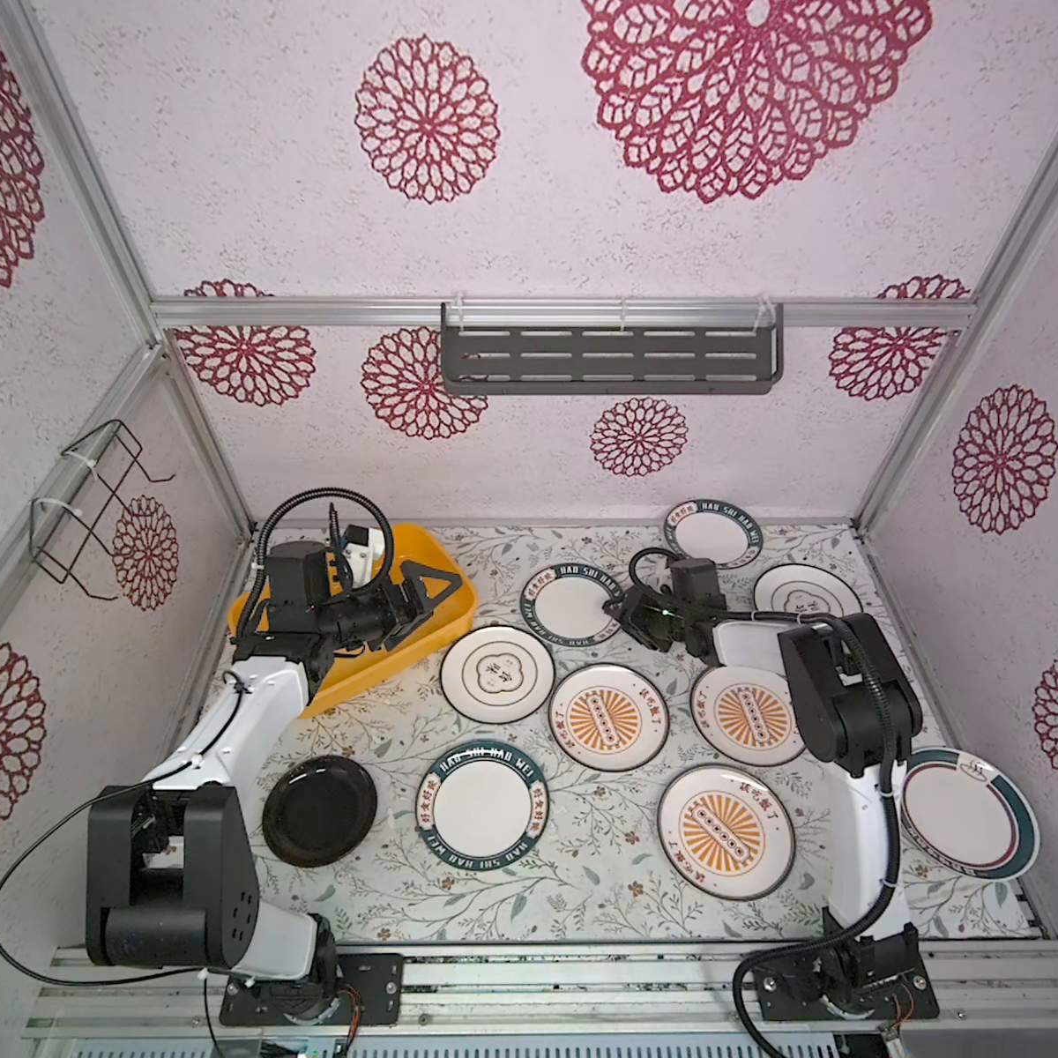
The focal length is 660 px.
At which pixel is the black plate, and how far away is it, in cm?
(322, 807), 88.3 cm
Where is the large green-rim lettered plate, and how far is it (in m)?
(480, 805), 0.893 m
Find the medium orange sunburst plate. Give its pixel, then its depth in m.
(610, 718), 0.977 m
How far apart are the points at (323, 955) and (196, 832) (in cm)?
31.7
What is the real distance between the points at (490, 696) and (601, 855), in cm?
27.8
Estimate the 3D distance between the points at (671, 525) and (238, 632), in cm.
81.3
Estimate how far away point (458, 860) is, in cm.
83.9
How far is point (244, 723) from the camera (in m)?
0.528
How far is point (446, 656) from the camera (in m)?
1.033
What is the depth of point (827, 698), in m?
0.597
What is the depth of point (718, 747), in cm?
94.2
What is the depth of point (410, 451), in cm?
116.8
